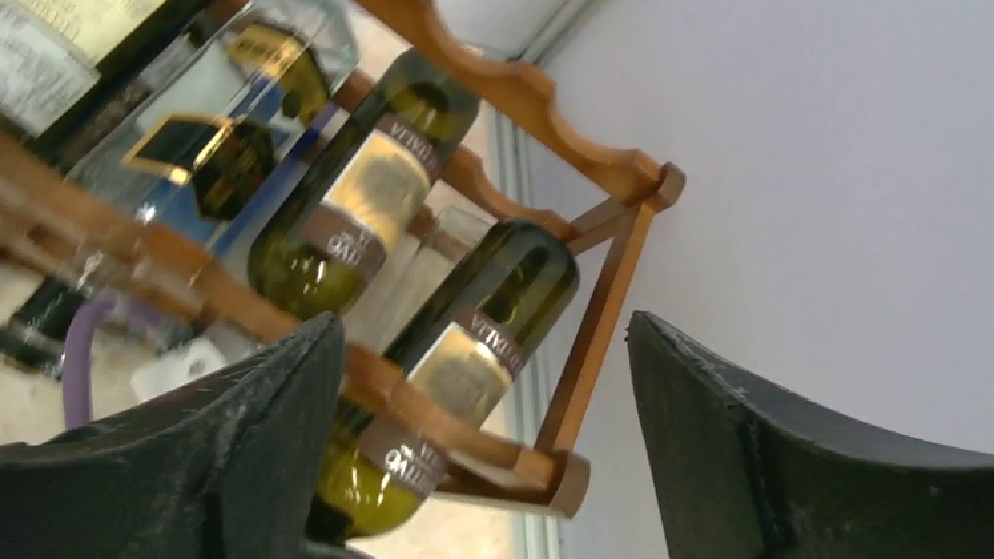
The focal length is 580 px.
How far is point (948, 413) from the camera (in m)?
0.309
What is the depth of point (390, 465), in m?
0.306
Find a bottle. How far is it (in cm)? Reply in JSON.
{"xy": [330, 233], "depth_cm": 34.0}
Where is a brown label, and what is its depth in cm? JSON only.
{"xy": [394, 446], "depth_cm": 30.6}
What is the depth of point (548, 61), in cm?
71.8
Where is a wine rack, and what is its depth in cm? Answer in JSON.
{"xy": [60, 226], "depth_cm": 24.3}
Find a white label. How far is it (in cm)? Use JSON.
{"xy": [1, 56], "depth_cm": 29.1}
